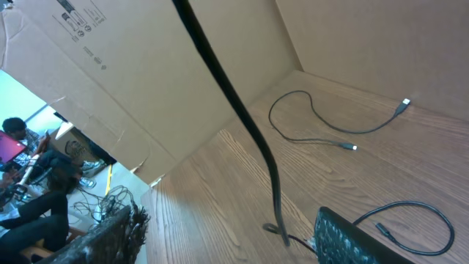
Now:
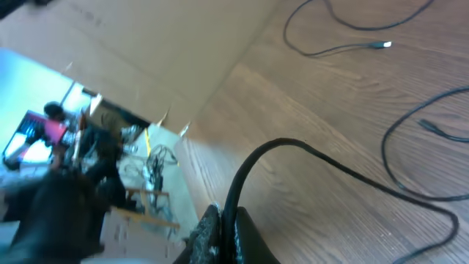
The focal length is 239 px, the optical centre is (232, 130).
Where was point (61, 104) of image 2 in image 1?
[24, 122]
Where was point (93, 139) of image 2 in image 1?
[49, 165]
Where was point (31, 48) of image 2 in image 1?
[30, 75]
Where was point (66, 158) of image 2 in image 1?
[10, 182]
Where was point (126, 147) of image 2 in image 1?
[83, 180]
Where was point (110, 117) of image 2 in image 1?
[76, 145]
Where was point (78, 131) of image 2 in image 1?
[35, 154]
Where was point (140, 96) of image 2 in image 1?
[122, 140]
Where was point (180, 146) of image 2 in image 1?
[148, 197]
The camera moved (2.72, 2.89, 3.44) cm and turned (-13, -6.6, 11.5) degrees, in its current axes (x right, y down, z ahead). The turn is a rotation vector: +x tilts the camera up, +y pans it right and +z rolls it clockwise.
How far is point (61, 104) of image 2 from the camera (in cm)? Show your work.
Match in image 1: (24, 122)
Lens distortion: small
Without the rotation = (24, 122) rotated by (13, 6.6, -11.5) degrees = (63, 107)
Disparity in y = 107 − 104 = 3 px, too small to triangulate
Depth by eye ≈ 361.3 cm
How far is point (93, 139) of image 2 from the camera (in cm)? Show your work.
Match in image 1: (49, 165)
Lens distortion: small
Without the rotation = (49, 165) rotated by (13, 6.6, -11.5) degrees = (97, 140)
Disparity in x = 97 − 93 = 4 px, too small to triangulate
Depth by eye ≈ 355.9 cm
